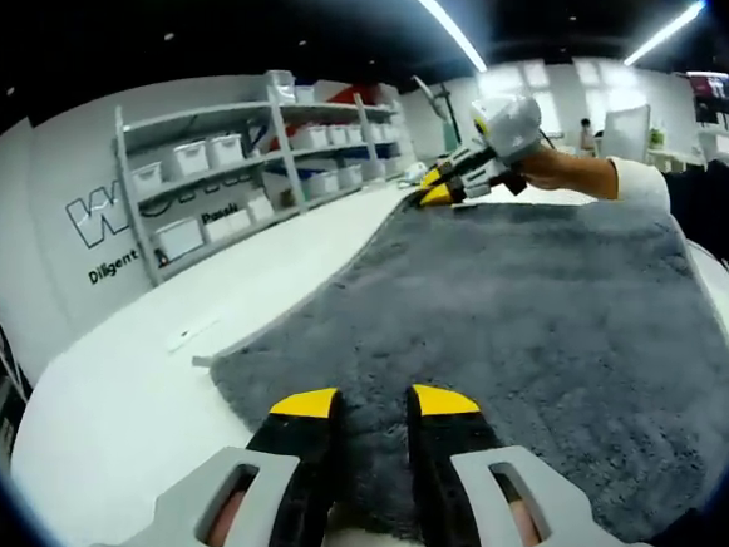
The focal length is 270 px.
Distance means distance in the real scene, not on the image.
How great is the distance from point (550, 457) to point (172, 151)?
7.510 feet

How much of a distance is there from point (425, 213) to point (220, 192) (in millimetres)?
2757

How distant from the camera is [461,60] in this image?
3993mm

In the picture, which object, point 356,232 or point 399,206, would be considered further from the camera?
point 356,232

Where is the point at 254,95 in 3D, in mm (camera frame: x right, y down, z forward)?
(-1299, -2062, 2409)

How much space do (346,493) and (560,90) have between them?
6706 millimetres

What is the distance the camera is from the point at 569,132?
3800 millimetres

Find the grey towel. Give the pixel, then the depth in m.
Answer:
[528, 335], 0.123 m

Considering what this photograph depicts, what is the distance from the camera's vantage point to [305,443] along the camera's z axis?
0.071 metres

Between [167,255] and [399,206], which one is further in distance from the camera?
[167,255]

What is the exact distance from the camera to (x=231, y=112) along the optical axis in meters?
1.907

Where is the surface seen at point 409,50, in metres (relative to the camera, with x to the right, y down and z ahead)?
(0.750, -3.813, 3.336)

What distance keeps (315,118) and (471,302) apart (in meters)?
3.771

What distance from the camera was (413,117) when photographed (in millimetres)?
5418

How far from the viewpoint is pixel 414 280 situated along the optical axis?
0.212 meters

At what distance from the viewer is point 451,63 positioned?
4168 mm

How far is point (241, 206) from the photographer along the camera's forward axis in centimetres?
263.5

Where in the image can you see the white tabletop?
(152, 385)

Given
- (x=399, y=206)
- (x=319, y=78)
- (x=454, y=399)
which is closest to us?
(x=454, y=399)
